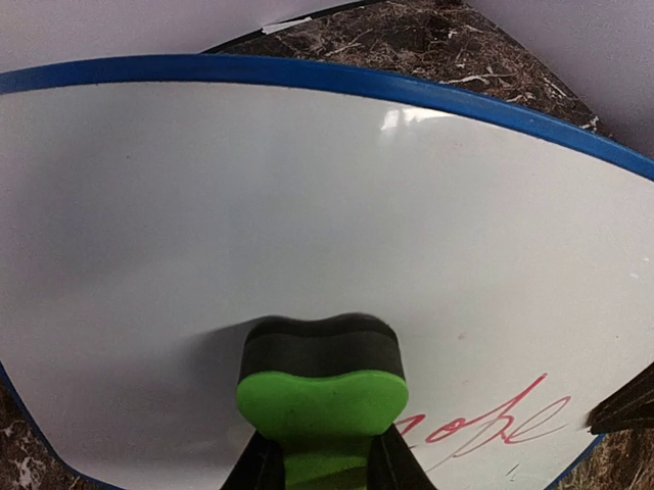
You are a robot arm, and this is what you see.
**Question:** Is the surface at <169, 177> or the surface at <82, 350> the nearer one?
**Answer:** surface at <169, 177>

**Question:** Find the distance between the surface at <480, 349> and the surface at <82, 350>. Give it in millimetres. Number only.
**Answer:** 124

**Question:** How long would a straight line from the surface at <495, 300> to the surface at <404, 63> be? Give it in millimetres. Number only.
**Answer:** 318

